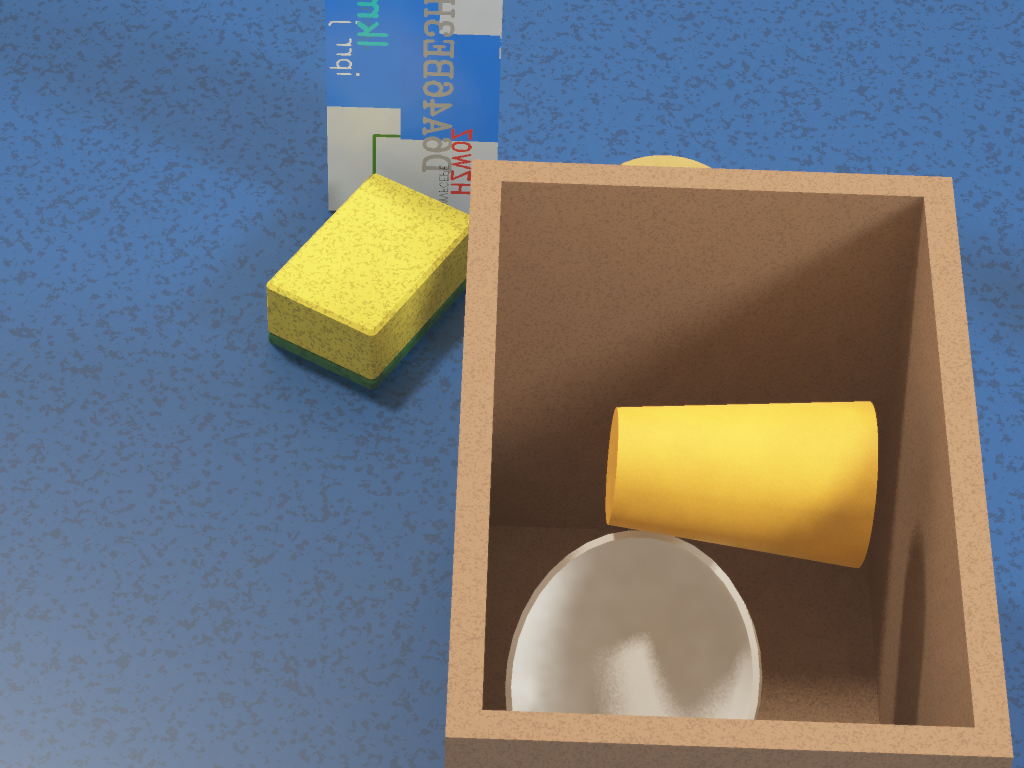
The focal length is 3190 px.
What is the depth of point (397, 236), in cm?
155.5
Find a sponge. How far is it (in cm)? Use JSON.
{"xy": [370, 281], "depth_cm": 153.3}
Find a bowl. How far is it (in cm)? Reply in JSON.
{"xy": [636, 635], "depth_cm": 131.5}
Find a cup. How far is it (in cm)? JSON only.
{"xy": [749, 476], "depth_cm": 125.5}
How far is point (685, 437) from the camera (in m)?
1.260
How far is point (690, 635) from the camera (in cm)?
130.0
